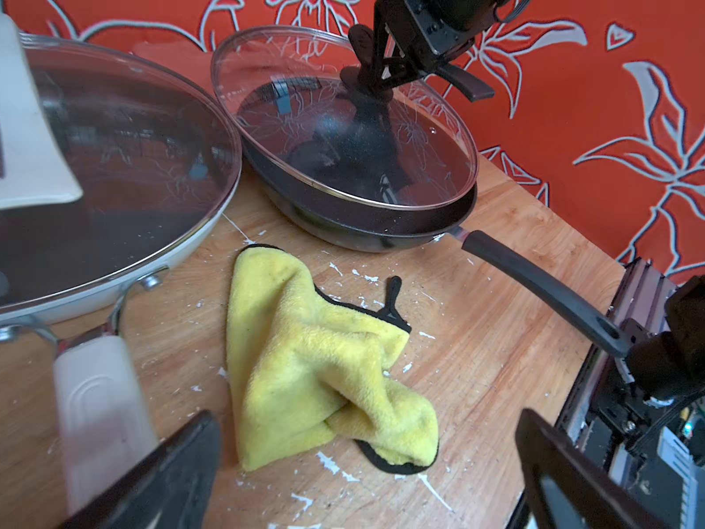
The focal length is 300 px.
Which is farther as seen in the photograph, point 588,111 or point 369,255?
point 588,111

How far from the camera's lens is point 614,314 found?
1.452ft

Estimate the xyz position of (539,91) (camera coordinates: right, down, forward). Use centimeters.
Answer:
(39.3, -34.0, 59.2)

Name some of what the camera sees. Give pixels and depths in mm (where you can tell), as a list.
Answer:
- white handle [103, 397]: 145 mm
- glass pot lid [303, 114]
- yellow cloth [312, 348]: 197 mm
- black frying pan [349, 220]: 284 mm

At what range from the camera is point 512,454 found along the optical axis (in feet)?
0.914

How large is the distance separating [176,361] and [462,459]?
261 millimetres

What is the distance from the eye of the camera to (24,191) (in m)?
0.146

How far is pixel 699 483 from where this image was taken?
0.308 m

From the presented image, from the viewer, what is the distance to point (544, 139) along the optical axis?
0.619 m

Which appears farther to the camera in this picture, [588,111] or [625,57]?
[588,111]

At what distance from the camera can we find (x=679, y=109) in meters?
0.457

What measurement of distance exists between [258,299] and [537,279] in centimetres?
26.8

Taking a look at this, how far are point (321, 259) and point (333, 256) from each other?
0.65 inches

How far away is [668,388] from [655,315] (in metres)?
0.203

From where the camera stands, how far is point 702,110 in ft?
1.440

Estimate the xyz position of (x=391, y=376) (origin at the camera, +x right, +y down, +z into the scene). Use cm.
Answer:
(3.9, 10.3, 29.5)

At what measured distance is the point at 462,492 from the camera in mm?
251

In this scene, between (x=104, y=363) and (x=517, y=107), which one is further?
(x=517, y=107)
